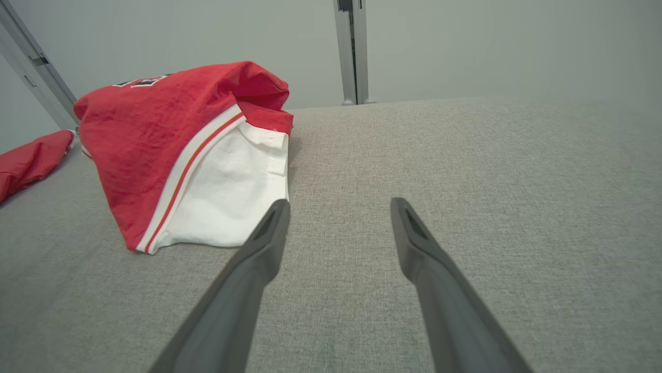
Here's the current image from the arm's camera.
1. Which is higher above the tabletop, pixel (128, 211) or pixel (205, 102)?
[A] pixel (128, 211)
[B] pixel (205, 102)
B
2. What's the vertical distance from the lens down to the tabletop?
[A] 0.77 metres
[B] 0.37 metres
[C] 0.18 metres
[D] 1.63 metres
C
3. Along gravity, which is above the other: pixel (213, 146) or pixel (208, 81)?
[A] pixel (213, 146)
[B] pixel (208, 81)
B
